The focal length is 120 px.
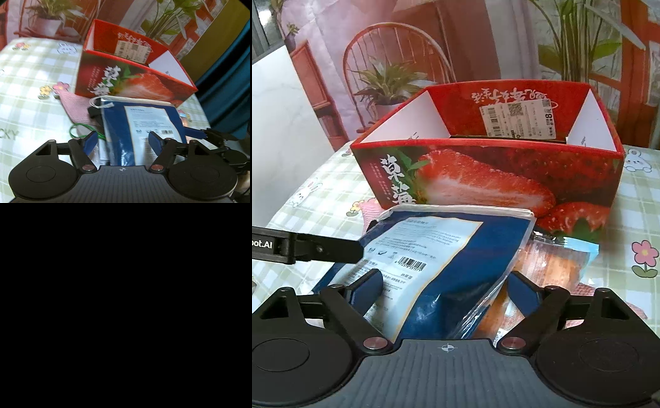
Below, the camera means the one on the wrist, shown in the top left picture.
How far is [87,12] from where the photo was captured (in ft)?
1.145

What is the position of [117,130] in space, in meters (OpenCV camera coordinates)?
(-0.007, 0.037, 0.170)

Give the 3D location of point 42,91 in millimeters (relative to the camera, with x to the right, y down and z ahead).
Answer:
(-186, -33, 223)

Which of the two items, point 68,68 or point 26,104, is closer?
point 26,104

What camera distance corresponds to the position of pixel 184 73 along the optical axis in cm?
32.6

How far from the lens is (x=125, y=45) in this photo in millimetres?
373

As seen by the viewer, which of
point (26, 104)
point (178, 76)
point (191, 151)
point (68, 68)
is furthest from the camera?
point (178, 76)

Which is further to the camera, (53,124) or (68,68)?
(68,68)

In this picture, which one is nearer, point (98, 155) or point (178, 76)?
point (98, 155)

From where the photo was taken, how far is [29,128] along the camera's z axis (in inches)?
6.66

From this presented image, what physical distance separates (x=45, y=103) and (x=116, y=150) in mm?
182

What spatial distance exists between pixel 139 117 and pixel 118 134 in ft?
0.160

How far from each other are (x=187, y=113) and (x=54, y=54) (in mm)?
532

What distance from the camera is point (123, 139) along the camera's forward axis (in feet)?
0.532

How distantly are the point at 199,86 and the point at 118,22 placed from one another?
2.226 ft

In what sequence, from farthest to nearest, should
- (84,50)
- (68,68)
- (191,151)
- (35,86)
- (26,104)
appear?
(68,68)
(35,86)
(26,104)
(84,50)
(191,151)

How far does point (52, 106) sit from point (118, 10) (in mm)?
445

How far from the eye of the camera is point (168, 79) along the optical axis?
0.761 feet

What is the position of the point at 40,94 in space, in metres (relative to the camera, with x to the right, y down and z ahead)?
(-0.187, -0.026, 0.217)

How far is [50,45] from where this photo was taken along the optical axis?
0.325m

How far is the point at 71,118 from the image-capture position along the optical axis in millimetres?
215

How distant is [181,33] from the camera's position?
0.454 m

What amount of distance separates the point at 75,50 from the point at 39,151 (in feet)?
1.251
